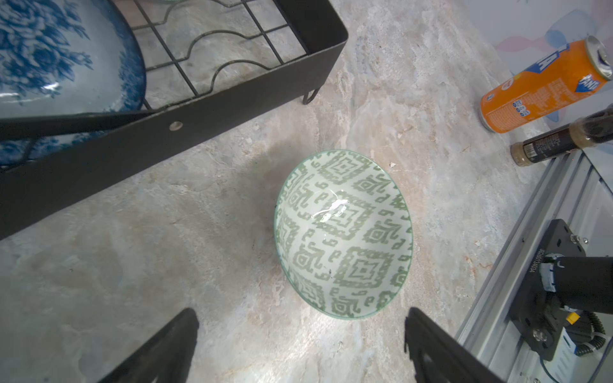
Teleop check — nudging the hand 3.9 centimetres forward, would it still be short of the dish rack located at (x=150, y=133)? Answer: Yes.
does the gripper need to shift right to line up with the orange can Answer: Yes.
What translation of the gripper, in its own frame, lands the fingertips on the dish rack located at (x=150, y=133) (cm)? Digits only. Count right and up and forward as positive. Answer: -8.9, 6.2, 7.0
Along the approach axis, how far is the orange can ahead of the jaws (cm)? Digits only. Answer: 23.2
